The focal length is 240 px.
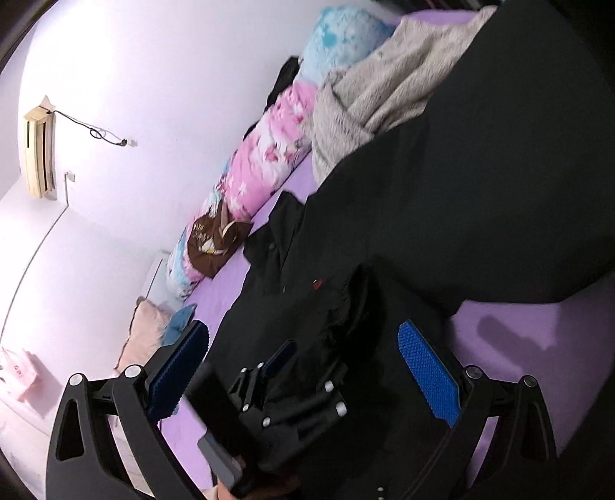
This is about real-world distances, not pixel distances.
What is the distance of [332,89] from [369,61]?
0.106 meters

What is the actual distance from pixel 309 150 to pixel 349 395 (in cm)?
69.8

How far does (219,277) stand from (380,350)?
0.936 metres

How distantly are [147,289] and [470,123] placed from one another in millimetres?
1931

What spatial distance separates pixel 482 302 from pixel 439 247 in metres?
0.064

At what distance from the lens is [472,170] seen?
11.7 centimetres

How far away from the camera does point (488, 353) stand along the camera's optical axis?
12.7cm

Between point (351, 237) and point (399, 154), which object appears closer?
point (399, 154)

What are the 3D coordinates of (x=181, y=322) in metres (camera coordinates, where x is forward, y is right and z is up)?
(1.170, -0.682, -0.356)

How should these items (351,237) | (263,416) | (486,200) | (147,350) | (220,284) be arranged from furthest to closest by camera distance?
(147,350) → (220,284) → (351,237) → (263,416) → (486,200)

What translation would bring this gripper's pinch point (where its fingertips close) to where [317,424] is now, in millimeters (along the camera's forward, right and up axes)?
(14, 9, -85)

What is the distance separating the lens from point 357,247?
28.4 centimetres

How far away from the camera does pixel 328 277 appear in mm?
326

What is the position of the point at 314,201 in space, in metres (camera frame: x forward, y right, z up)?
(0.386, 0.018, 0.095)

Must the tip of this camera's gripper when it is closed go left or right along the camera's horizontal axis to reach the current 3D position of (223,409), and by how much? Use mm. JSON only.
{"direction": "left", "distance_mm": 53}

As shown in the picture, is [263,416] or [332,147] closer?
[263,416]

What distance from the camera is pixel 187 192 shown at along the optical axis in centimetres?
133.1

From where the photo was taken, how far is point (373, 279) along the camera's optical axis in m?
0.230

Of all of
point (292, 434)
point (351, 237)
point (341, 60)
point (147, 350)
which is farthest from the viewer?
point (147, 350)

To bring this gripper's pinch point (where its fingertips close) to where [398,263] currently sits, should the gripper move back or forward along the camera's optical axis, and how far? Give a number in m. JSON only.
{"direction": "forward", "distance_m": 0.069}

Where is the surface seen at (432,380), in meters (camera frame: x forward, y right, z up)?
(0.075, 0.052, -0.049)

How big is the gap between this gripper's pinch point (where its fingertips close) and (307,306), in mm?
211

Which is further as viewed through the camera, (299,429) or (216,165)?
(216,165)

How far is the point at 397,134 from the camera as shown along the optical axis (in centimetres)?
24.1

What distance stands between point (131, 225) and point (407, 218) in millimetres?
1960

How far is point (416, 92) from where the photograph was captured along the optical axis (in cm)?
22.7

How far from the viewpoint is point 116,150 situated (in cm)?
102.4
